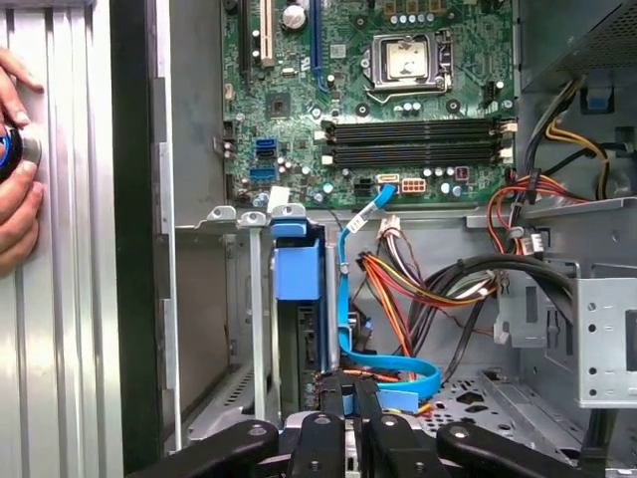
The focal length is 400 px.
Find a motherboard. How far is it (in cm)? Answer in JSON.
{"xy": [352, 97], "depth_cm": 33.7}
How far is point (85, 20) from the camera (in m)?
0.37
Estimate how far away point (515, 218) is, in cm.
31.0
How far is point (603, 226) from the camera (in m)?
0.22
